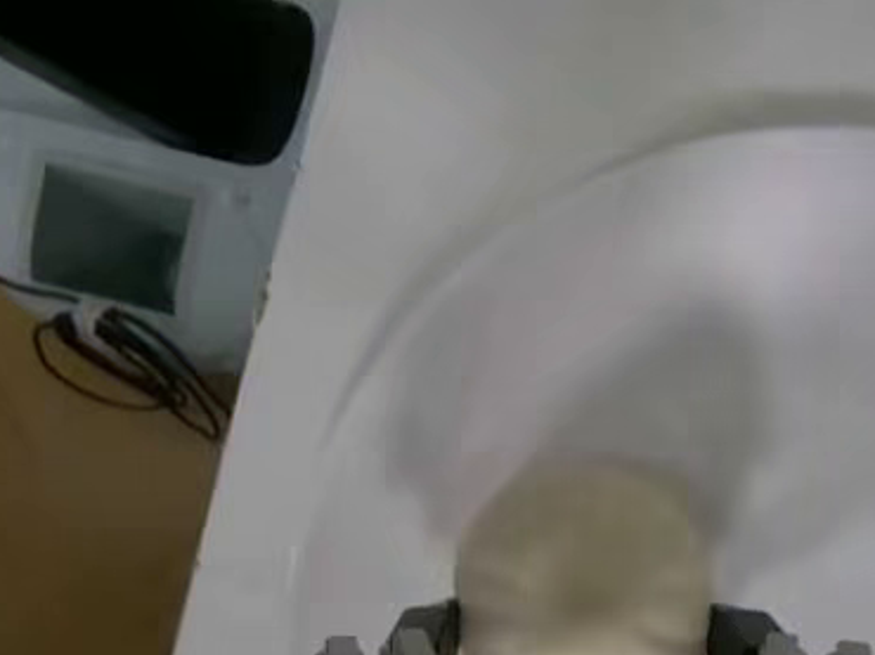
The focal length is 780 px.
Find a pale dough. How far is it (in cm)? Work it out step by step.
Position in the image: (580, 578)
Endpoints: (457, 574), (708, 578)
Size in pixels = √((708 - 457)² + (578 - 574)²) = 251 px
True size ≈ 7.3 cm
Distance from the camera = focal length · true size / size in pixels = 780 · 7.3 / 251 = 22.7 cm
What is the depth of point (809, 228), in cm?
23.4
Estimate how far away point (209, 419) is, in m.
1.00
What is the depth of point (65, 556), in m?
1.04
